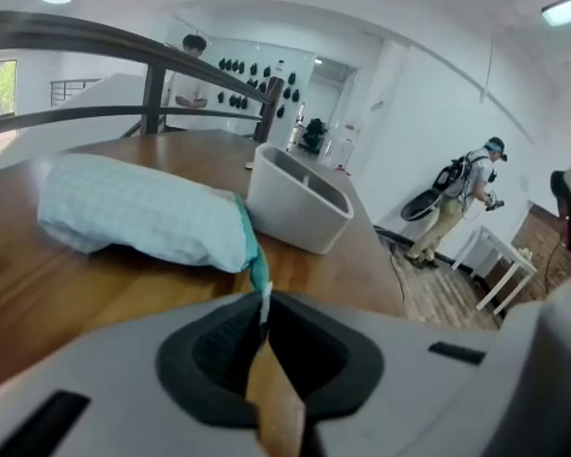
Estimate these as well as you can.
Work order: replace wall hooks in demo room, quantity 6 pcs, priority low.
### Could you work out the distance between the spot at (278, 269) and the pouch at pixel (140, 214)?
13.3 cm

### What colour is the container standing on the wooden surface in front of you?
White

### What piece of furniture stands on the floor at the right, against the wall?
A small table

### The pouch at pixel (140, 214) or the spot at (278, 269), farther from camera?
The spot at (278, 269)

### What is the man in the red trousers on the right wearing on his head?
A cap, but his trousers are tan, not red.

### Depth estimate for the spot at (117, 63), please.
157.7 cm

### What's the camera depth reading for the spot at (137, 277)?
11.2 cm

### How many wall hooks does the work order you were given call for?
6 pcs

